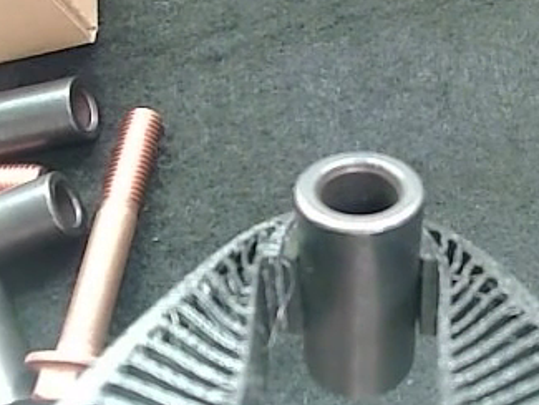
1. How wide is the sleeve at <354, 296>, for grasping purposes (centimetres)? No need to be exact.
2
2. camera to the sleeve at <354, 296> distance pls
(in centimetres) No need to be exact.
11
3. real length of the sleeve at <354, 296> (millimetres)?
41
